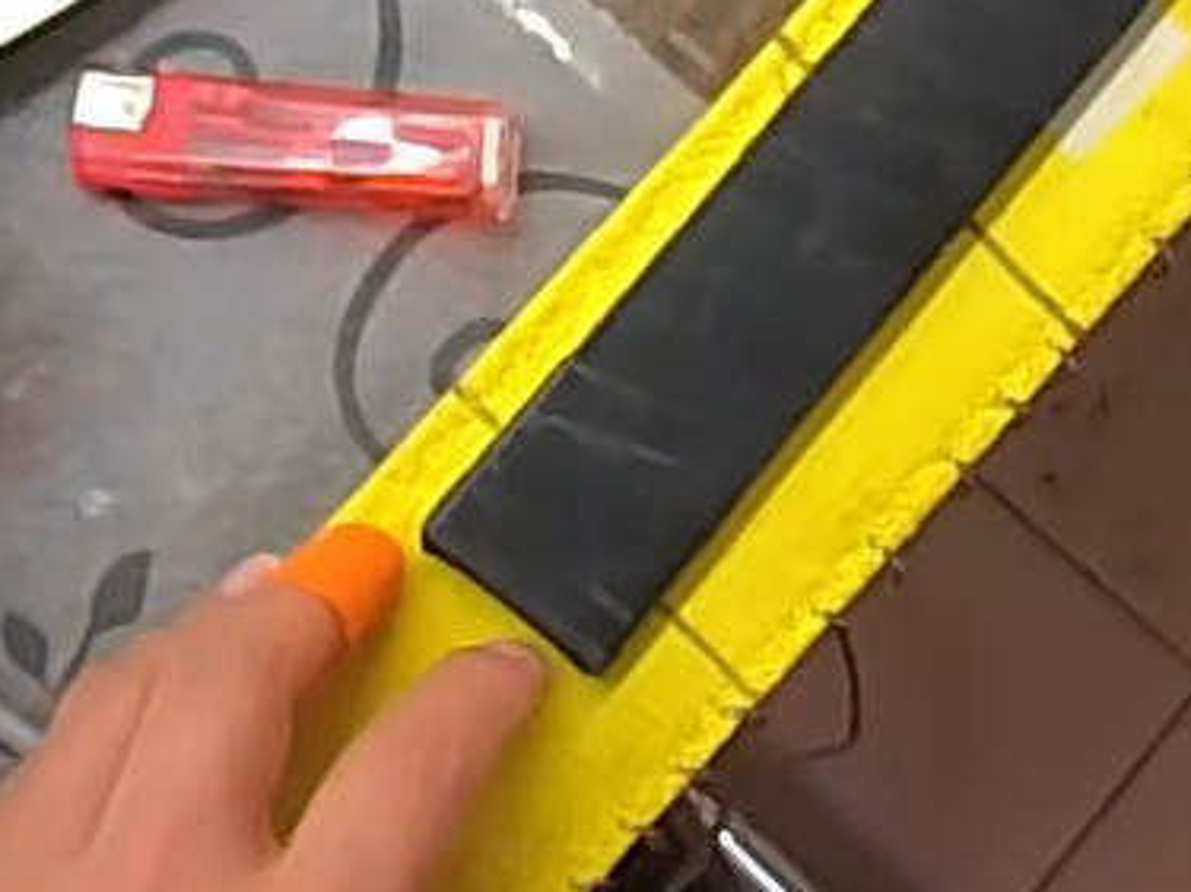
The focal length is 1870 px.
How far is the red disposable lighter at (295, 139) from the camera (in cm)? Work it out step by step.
Edges: (67, 133), (519, 159)
Physical size ≈ 8.4 cm
Size in pixels = √((519 − 67)² + (159 − 133)²) = 453 px
Depth = focal length × physical size / size in pixels = 1870 × 8.4 / 453 = 34.7 cm
